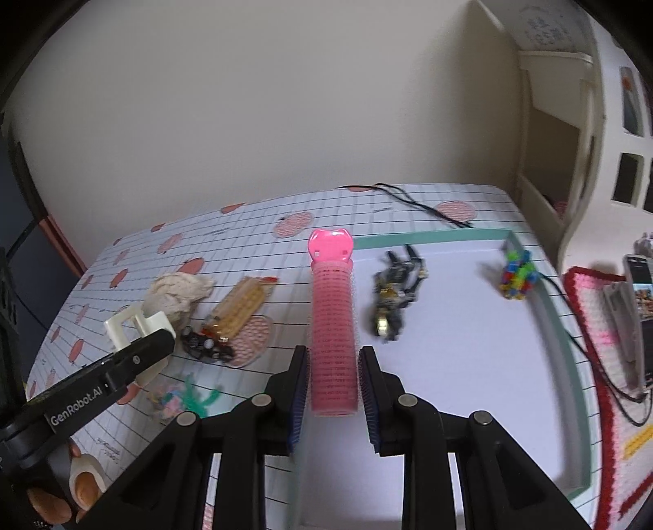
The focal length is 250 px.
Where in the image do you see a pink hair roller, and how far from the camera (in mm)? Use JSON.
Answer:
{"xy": [333, 338], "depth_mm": 117}

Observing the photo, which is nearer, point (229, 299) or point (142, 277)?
point (229, 299)

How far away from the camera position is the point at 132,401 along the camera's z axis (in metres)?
0.221

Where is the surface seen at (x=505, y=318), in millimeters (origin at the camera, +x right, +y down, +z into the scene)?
(169, 30, 201)

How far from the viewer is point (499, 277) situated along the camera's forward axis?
0.233 meters

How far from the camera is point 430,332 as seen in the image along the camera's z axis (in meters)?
0.214

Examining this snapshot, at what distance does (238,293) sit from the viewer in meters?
0.271

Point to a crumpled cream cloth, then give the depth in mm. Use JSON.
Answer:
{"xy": [176, 296], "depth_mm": 263}

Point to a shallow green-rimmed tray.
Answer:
(563, 338)

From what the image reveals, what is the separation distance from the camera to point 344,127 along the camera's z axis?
41.9 cm

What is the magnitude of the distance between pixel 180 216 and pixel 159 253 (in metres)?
0.238

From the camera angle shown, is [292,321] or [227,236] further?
[227,236]

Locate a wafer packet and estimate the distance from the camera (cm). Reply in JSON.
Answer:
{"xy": [241, 310], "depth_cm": 25.9}

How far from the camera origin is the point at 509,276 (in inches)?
7.87

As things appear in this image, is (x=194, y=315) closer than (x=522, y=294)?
No

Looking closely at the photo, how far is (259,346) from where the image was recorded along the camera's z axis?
9.82 inches

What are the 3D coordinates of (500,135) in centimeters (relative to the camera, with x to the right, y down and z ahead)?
(33.7, -30.3, 34.8)

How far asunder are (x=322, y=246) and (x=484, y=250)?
22.5 cm

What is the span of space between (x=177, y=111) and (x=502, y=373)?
74.9cm

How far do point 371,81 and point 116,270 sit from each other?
74.6 cm

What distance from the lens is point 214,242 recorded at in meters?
0.420
